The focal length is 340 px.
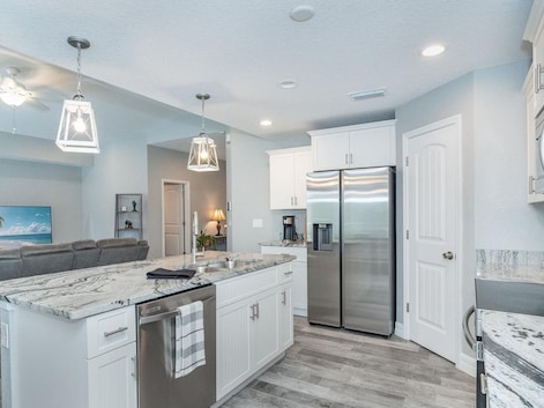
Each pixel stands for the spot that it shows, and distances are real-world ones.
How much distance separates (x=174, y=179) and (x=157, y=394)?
18.3 ft

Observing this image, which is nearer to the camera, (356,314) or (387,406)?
(387,406)

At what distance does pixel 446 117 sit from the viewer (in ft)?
10.5

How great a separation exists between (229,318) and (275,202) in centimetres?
269

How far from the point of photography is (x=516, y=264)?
108 inches

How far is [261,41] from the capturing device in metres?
2.29

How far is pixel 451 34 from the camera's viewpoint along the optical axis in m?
2.31

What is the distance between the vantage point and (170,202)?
7.29m

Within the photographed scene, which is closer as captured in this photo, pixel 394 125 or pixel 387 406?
pixel 387 406

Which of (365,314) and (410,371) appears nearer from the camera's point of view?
(410,371)

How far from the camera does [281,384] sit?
2638 millimetres

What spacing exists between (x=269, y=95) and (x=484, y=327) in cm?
270

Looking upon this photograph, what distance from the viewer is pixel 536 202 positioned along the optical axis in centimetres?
264

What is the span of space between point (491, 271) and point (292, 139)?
3310mm

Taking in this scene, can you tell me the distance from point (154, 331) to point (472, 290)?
261 centimetres

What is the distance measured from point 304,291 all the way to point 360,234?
46.3 inches

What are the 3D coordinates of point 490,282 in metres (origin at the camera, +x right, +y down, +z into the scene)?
(1.34, 0.49, 2.13)

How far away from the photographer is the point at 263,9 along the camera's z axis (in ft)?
6.37

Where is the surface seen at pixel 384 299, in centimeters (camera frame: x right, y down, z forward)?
(120, 104, 367)

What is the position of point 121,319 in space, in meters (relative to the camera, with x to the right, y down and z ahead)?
(-0.74, 0.57, 1.60)

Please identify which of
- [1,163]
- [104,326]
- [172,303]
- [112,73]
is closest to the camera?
[104,326]

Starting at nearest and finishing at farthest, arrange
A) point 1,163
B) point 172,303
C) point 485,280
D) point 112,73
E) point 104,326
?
point 104,326
point 172,303
point 485,280
point 112,73
point 1,163

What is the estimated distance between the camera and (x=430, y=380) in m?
2.72
